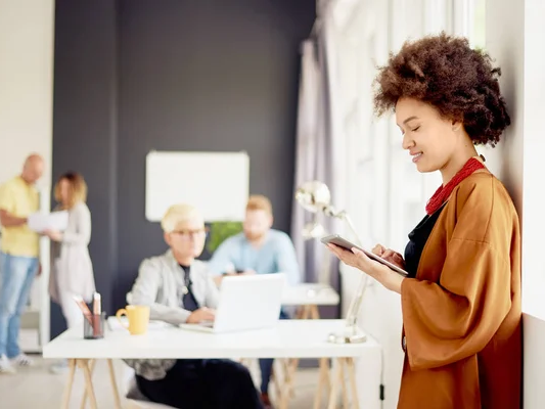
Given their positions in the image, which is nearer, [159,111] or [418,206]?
[418,206]

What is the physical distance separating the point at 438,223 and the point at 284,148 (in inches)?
202

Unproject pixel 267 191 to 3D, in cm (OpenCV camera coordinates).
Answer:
(-5, -12, 688)

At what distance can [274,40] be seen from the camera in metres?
6.91

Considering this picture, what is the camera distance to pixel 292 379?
14.3ft

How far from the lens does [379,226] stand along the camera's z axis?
414 cm

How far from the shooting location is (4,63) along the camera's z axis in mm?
6651

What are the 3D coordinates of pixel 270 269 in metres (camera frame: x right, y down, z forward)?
(-0.01, 0.44, 4.94)

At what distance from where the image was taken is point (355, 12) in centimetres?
511

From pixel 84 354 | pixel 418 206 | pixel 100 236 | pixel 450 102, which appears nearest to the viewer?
pixel 450 102

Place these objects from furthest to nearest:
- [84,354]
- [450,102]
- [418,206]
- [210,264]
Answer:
[210,264] > [418,206] > [84,354] > [450,102]

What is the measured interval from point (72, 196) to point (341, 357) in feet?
10.7

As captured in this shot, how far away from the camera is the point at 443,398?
5.79 feet

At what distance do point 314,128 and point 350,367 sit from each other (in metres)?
3.58

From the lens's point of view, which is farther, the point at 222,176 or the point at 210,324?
the point at 222,176

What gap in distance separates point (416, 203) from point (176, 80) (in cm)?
359

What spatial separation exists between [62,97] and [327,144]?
254 centimetres

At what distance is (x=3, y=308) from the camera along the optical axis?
5.50m

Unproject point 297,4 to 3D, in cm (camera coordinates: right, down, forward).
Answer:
(23, -189, 691)

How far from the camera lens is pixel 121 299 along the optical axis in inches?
263

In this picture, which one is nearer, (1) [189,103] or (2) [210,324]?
(2) [210,324]

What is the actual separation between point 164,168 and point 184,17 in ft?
4.74

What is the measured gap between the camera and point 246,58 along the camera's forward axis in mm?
6910
